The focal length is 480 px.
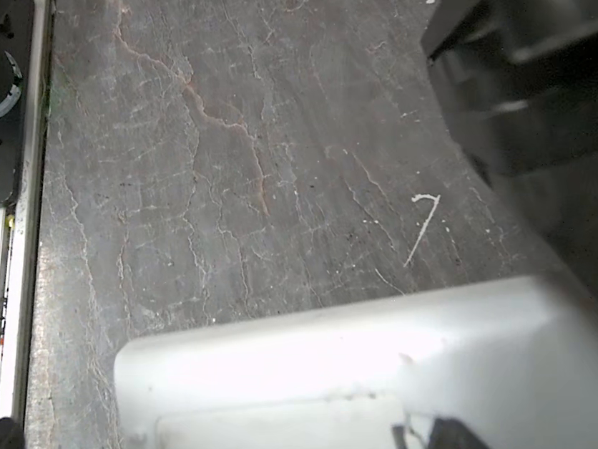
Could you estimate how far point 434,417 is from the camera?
0.10 metres

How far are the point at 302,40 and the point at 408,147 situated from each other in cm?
13.8

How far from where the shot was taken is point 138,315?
35.6 cm

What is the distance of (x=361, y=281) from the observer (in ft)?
1.31

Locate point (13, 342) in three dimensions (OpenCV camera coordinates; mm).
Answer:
(-208, 80, 332)

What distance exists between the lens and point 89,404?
33.3cm

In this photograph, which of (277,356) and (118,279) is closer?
(277,356)

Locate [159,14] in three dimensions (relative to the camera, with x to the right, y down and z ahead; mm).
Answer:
(-138, -191, 433)

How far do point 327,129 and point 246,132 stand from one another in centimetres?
7.4

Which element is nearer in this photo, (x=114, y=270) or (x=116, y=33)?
(x=114, y=270)

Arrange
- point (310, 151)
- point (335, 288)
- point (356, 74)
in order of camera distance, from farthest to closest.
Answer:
point (356, 74)
point (310, 151)
point (335, 288)

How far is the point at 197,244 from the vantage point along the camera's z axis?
379mm

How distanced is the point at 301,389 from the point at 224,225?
0.29 m

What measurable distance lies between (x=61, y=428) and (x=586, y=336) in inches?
13.10

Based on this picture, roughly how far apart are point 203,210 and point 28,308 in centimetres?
14.9

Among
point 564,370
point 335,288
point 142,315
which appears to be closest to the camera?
point 564,370

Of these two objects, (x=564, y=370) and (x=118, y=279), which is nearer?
(x=564, y=370)

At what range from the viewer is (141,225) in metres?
0.37

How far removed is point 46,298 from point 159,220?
0.10 meters

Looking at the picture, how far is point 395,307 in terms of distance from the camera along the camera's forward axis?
0.361 feet

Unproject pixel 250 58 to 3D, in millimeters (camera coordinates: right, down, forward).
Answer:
(-49, -148, 438)

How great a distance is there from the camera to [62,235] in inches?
14.13

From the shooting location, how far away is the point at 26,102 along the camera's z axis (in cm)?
38.0
